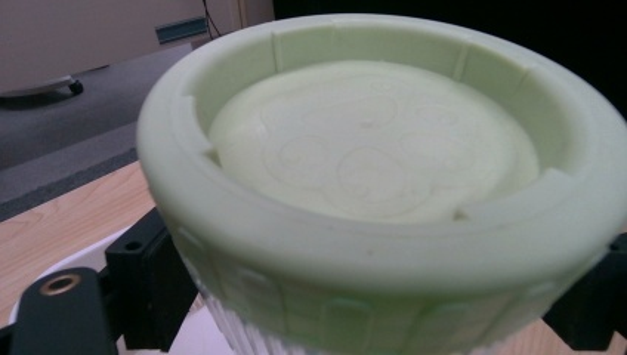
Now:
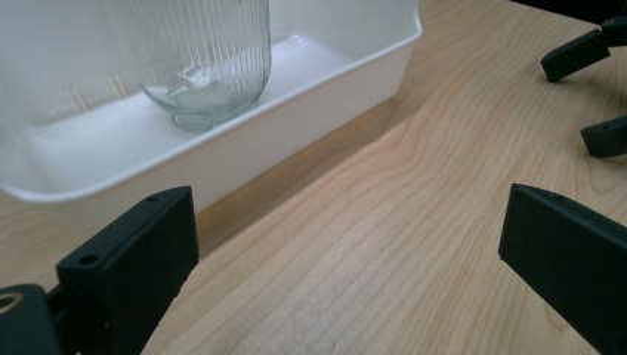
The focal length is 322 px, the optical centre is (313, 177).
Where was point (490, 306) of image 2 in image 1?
out of view
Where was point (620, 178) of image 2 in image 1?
out of view
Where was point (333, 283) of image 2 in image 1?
out of view
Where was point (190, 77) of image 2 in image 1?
out of view
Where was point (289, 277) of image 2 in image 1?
out of view
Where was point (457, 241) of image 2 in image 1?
out of view
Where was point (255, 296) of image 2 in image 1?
out of view
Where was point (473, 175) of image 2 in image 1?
out of view
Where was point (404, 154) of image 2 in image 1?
out of view
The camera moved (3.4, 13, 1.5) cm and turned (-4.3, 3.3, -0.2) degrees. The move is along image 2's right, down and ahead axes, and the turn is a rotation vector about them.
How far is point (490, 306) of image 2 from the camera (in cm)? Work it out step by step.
Match in image 1: out of view, so can't triangulate
Estimated depth ≈ 13.5 cm
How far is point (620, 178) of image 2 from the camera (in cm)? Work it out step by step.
Match in image 1: out of view, so can't triangulate
Estimated depth ≈ 19.2 cm
